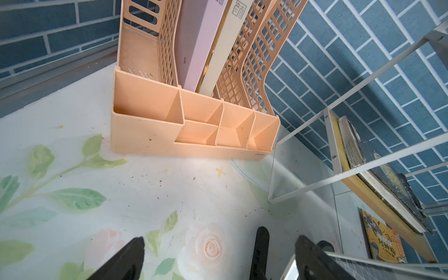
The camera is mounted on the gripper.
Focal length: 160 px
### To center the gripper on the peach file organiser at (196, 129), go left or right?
left

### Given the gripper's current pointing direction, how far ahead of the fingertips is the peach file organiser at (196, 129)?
8.1 inches

